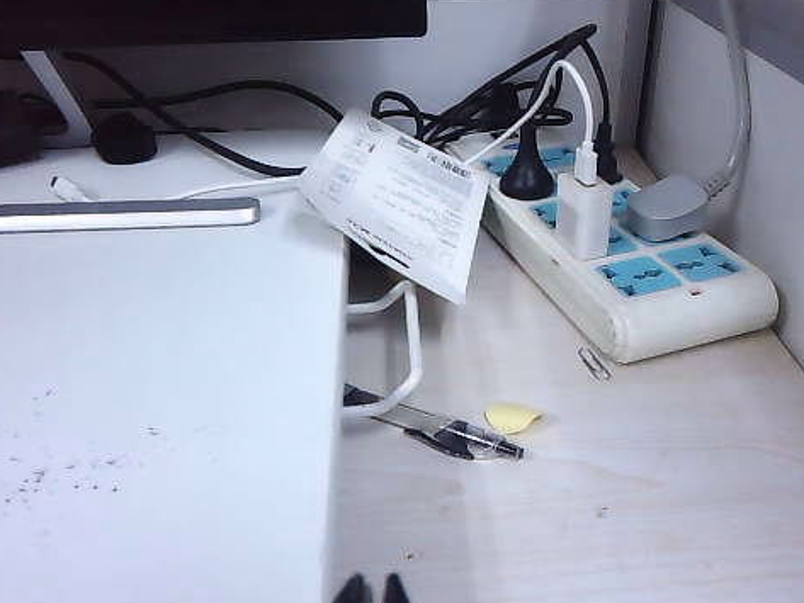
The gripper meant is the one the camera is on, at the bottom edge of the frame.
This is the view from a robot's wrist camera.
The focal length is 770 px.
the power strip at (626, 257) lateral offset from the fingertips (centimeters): right by 10.3
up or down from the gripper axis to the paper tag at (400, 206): down
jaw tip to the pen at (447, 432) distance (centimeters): 26.5
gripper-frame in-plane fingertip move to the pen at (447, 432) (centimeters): right by 0.4, down by 16.4
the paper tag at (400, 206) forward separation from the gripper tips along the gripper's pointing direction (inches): 13.0
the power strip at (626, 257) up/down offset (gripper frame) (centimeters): down by 13.3
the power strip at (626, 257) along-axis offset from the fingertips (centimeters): 32.2
